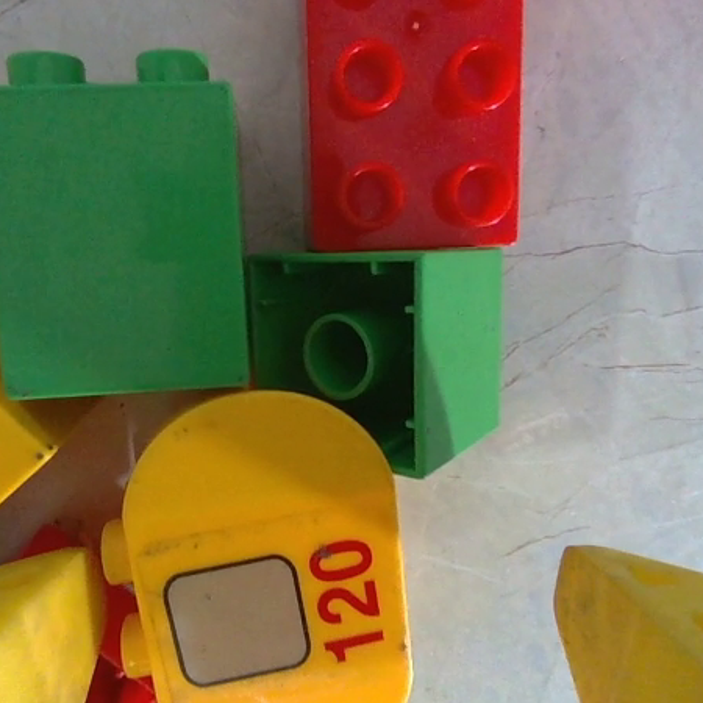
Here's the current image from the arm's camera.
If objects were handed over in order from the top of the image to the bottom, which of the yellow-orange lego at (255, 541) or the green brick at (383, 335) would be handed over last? The yellow-orange lego
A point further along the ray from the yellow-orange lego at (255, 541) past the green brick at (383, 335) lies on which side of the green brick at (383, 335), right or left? Right
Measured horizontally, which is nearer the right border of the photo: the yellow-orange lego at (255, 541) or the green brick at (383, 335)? The green brick
